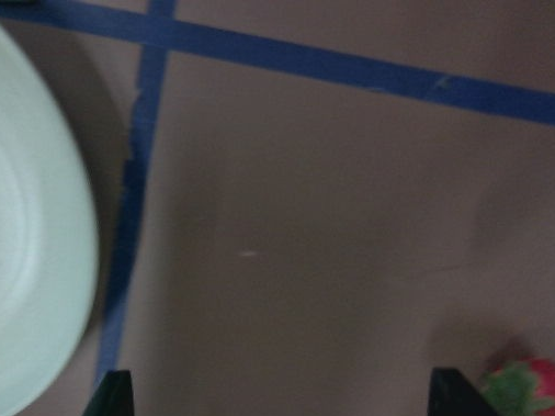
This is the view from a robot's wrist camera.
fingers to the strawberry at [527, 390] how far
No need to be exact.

Roughly 101 millimetres.

